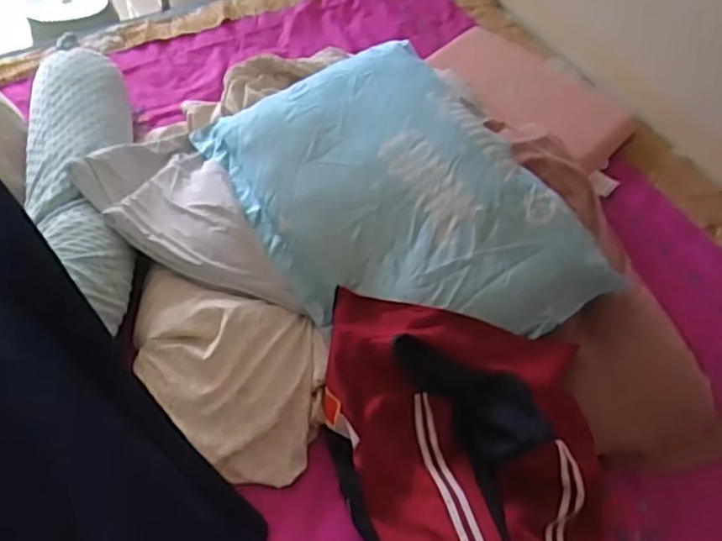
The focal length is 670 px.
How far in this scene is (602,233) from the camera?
3.957 feet

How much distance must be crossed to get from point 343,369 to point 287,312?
14.1 centimetres

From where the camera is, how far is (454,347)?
3.301 ft

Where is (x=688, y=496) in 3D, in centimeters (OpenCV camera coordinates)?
(52.2, 36.1, 107.2)

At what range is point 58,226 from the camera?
3.627 ft

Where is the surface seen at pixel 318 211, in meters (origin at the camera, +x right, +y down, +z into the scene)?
(-0.073, -0.101, 1.150)

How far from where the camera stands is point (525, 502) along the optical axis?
3.228 ft

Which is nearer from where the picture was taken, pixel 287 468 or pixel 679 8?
pixel 287 468

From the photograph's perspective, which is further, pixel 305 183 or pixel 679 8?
pixel 679 8

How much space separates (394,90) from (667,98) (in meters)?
0.997

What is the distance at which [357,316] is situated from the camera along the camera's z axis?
111.8cm

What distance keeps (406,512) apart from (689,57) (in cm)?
139.8

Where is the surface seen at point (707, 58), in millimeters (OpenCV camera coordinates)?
(873, -535, 1697)

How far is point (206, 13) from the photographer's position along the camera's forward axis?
1745mm

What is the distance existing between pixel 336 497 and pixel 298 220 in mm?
460

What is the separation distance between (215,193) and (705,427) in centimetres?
92.8

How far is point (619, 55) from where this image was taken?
1902 millimetres

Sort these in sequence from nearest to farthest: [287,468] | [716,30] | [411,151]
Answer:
[287,468] → [411,151] → [716,30]

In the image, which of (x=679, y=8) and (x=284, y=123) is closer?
(x=284, y=123)

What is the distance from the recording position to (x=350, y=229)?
113.6cm

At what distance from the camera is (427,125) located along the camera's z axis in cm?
119.7

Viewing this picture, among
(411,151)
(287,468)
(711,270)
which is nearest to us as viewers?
(287,468)

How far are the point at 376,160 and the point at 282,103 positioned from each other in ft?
0.723
